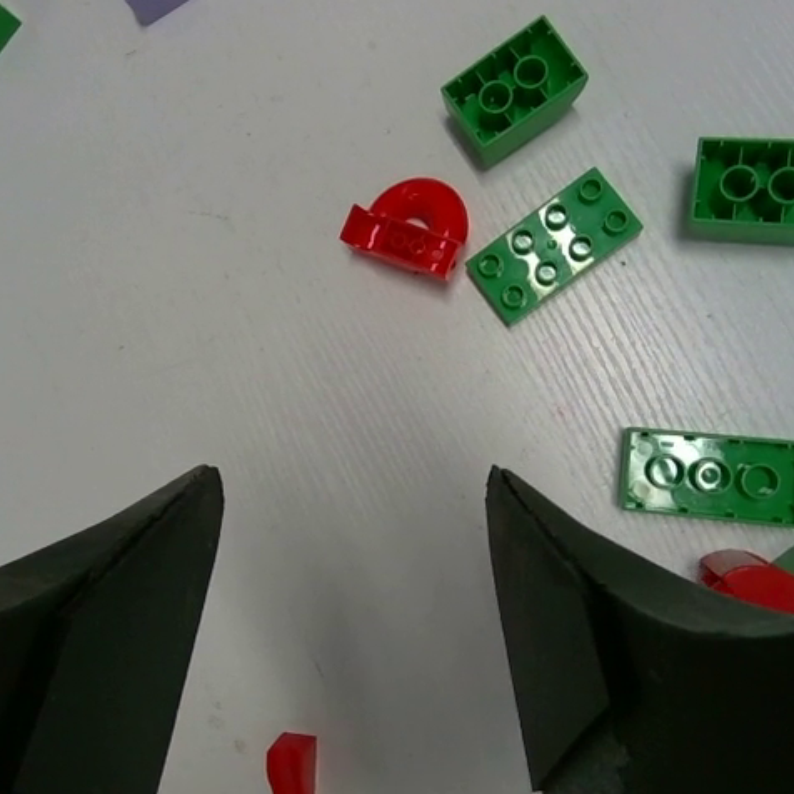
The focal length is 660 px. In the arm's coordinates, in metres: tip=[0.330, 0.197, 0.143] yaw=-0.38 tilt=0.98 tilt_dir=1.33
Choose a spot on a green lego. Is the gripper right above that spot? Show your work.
Green lego: at (516, 92)
Going straight down, the gripper lands at: (428, 474)
Gap right in the picture ≈ 0.037 m
Gap up in the picture ≈ 0.152 m
Picture right, in the arm's axes = (cos(yaw), sin(yaw)) = (cos(-0.38), sin(-0.38)) = (0.929, -0.371)
Picture up, in the arm's axes = (-sin(yaw), cos(yaw)) = (0.371, 0.929)
Move = gap right * picture right + gap up * picture up = 0.037 * (0.929, -0.371) + 0.152 * (0.371, 0.929) = (0.091, 0.127) m
Target = tip + move = (0.330, 0.197) + (0.091, 0.127) = (0.421, 0.324) m
Distance to move = sqrt(0.091^2 + 0.127^2) = 0.156 m
Lined up (within 0.02 m)? 0.156 >= 0.02, so no
